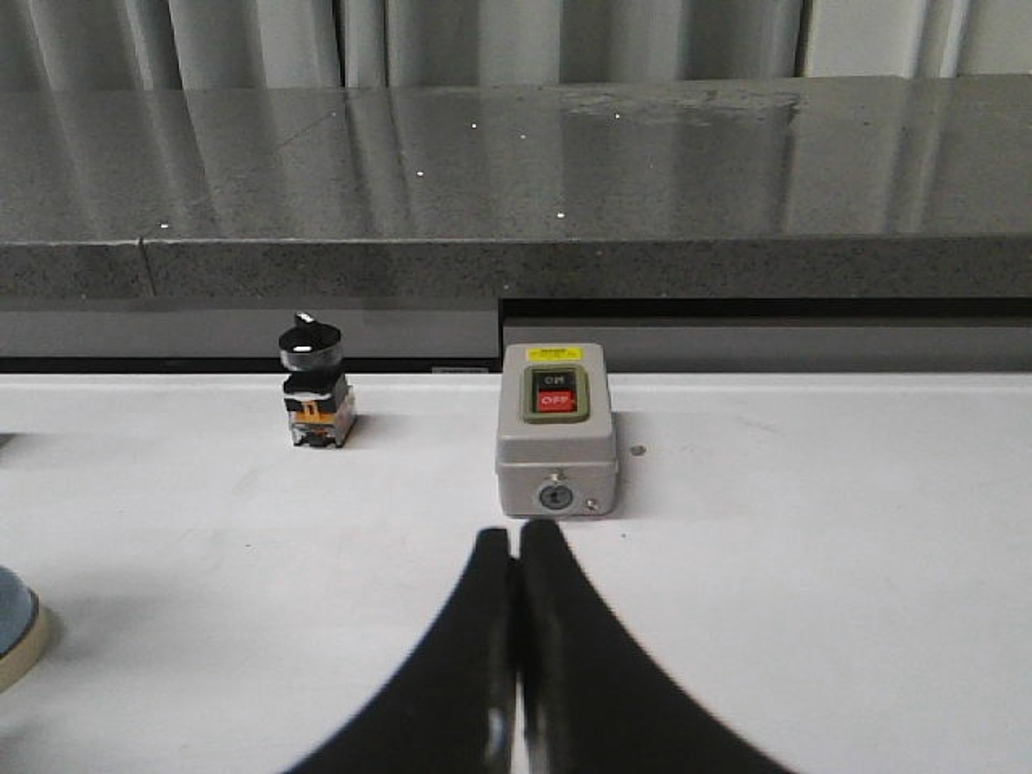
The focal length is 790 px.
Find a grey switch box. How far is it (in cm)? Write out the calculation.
Position in the image: (557, 466)
Opposite edges: (497, 430), (613, 430)
Size in pixels = 613 - 497 = 116 px
Actual size: about 5.6 cm
Distance = focal length * actual size / size in pixels = 790 * 5.6 / 116 = 38.1 cm
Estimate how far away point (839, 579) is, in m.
0.357
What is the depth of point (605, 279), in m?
0.488
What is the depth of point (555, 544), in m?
0.105
